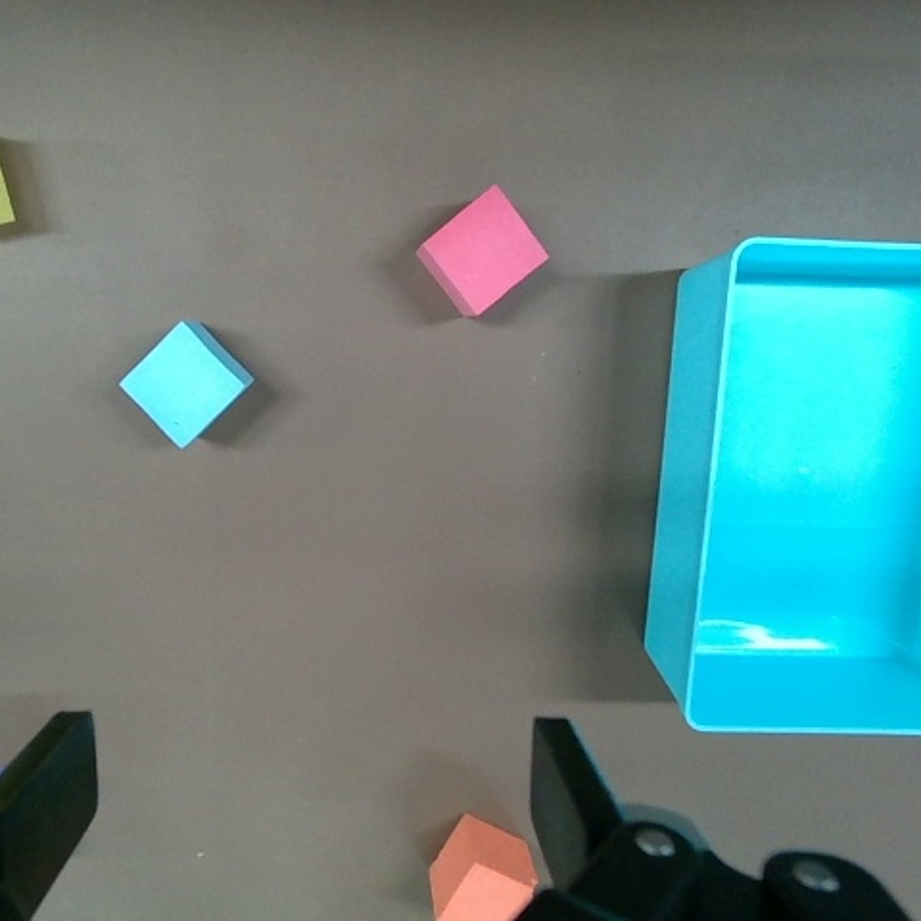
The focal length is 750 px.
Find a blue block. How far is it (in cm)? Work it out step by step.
Pixel: (187, 378)
Opposite edges: (151, 417), (222, 346)
Size in pixels = √((222 − 151)² + (417 − 346)²) = 100 px
True size ≈ 6.7 cm
Distance from the camera = focal length × true size ÷ size in pixels = 750 × 6.7 ÷ 100 = 50.2 cm
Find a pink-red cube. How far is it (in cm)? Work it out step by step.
Pixel: (486, 250)
Opposite edges: (442, 286), (523, 221)
Size in pixels = √((523 − 442)² + (286 − 221)²) = 104 px
True size ≈ 6.5 cm
Distance from the camera = focal length × true size ÷ size in pixels = 750 × 6.5 ÷ 104 = 46.9 cm
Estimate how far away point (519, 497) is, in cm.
56.9
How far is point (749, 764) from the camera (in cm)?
61.1
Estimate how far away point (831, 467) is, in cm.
56.5
